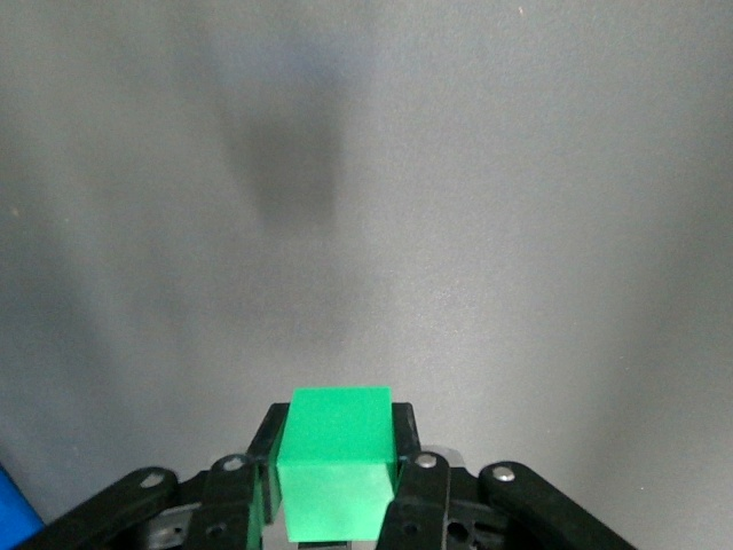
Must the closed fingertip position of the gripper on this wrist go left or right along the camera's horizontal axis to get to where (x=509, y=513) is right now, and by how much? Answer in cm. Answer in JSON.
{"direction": "right", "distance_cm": 4.2}

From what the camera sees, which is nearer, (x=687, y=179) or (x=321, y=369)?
(x=687, y=179)

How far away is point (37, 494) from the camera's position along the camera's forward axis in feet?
1.057

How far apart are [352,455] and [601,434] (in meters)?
0.250

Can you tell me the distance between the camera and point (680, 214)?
22.9 centimetres

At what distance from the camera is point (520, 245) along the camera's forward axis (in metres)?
0.235

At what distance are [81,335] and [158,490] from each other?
0.623 feet

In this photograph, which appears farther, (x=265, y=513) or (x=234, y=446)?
(x=234, y=446)

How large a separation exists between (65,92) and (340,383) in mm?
205

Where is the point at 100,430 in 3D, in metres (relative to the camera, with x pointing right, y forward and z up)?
(-0.179, 0.293, -0.100)

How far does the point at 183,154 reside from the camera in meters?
0.207

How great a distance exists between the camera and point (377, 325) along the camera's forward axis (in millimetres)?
258

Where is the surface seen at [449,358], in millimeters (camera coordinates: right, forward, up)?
(49, 271, -48)

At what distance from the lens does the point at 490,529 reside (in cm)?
10.4

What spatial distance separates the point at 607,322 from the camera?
0.859ft

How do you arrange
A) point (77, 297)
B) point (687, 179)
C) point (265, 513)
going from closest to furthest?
point (265, 513) → point (687, 179) → point (77, 297)

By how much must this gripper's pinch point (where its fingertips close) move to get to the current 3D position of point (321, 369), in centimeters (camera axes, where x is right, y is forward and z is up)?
(-2.0, 10.9, 0.7)

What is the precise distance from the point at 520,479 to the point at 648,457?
28.6 cm

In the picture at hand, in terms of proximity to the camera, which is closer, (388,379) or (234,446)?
(388,379)

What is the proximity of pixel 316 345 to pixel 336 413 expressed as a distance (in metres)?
0.118

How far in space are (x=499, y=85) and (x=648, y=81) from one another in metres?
0.067

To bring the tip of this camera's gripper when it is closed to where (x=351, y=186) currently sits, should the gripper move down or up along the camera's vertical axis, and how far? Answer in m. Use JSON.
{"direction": "up", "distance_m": 0.108}

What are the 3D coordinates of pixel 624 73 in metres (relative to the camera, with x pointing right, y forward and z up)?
(0.113, 0.195, 0.091)

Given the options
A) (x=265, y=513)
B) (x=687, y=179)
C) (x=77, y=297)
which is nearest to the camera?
(x=265, y=513)

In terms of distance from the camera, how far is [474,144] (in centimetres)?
20.9

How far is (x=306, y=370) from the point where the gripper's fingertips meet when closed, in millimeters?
113

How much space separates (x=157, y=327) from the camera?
0.254 metres
